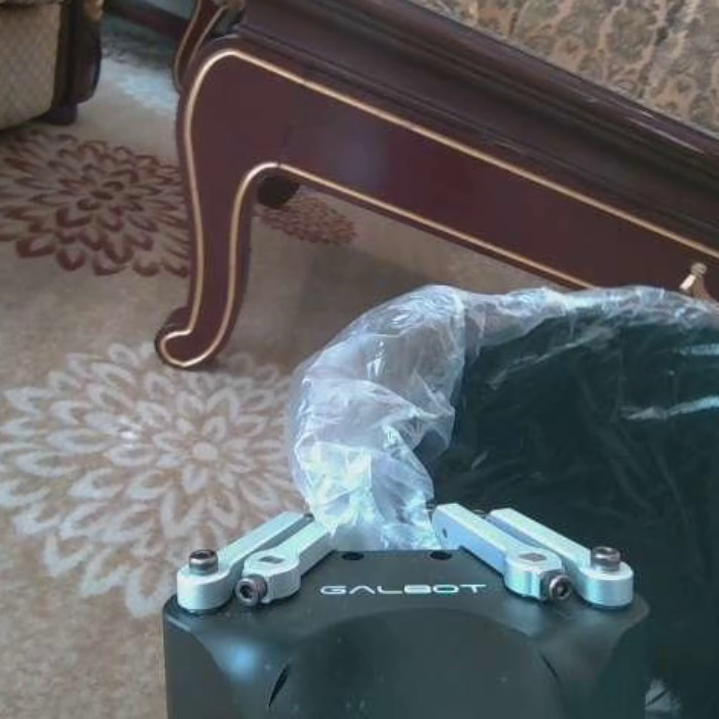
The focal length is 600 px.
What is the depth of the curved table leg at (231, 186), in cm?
73.4
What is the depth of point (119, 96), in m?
1.633
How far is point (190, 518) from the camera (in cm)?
63.1
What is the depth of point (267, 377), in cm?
87.2
